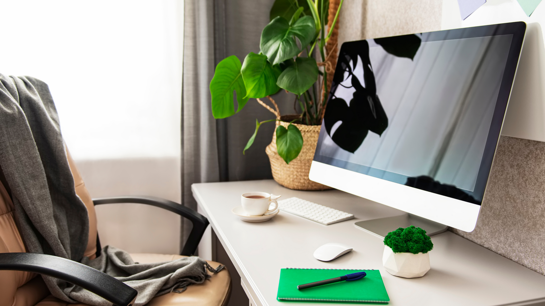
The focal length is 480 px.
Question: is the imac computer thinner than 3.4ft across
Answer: Yes.

